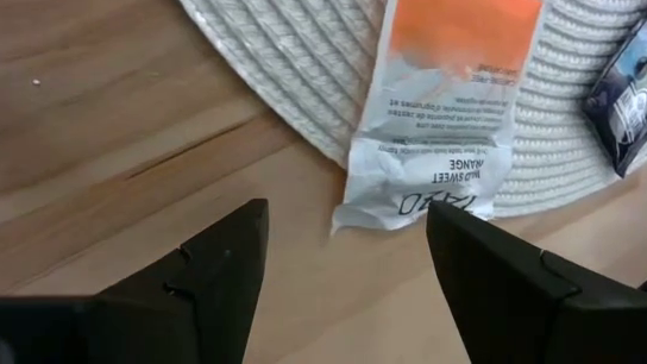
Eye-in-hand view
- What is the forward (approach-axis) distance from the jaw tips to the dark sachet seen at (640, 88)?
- About 6.3 cm.
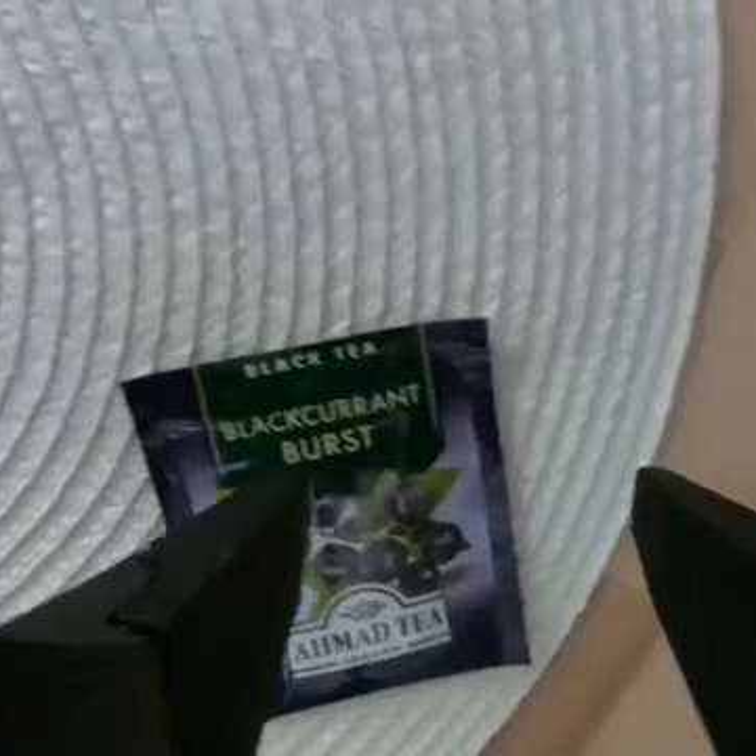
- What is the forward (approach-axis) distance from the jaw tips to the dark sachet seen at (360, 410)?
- About 2.1 cm.
